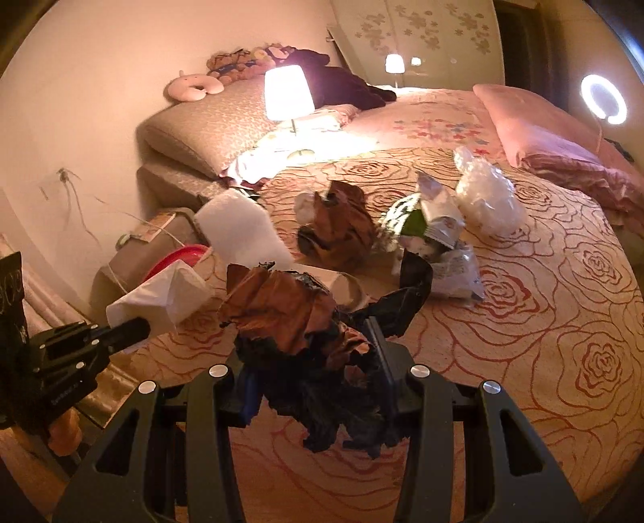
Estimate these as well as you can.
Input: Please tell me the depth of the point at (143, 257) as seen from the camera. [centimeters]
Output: Roughly 78.5 cm
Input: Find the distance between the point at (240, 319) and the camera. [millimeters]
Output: Roughly 83 mm
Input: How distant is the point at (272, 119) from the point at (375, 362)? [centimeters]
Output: Roughly 87.3 cm
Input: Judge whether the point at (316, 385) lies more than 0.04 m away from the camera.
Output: Yes
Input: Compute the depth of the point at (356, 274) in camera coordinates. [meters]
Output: Roughly 0.232 m
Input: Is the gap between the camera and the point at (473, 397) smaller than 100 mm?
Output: Yes
